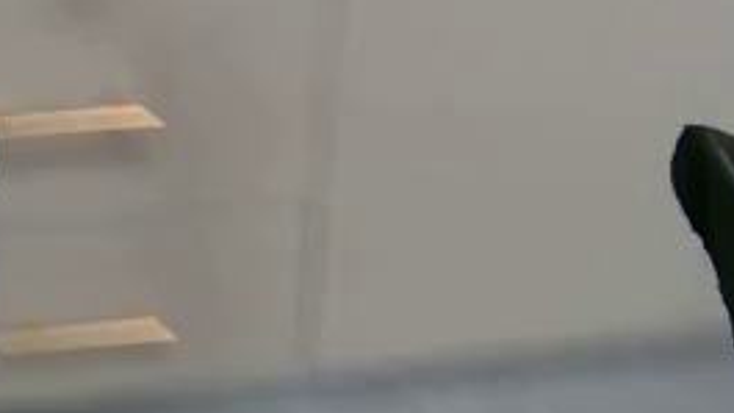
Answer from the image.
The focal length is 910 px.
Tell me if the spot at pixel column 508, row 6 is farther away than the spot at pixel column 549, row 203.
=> No.
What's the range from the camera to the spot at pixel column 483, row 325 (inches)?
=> 40.4 inches.
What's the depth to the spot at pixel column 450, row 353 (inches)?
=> 41.4 inches.
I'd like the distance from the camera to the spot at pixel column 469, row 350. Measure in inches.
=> 41.6 inches.
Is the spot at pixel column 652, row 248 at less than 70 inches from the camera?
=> Yes.
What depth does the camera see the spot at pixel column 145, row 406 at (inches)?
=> 38.6 inches.
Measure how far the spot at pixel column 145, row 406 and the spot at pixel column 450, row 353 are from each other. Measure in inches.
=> 13.6 inches.
